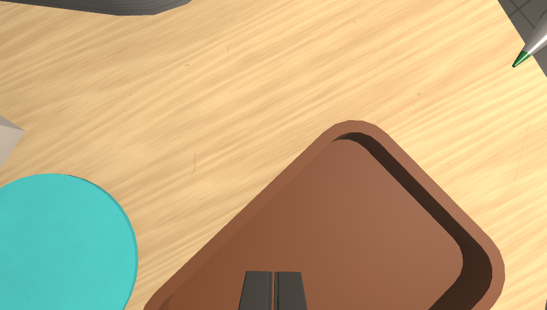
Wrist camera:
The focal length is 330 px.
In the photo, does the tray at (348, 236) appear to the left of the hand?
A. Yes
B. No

B

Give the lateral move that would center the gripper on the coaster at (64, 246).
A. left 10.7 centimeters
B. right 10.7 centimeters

A

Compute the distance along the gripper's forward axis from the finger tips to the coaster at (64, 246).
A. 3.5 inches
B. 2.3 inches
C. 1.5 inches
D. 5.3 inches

C

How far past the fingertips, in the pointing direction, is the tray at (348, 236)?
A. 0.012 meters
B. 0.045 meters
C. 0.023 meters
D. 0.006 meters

B

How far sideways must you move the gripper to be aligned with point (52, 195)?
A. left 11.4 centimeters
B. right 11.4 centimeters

A

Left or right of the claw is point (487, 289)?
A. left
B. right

B

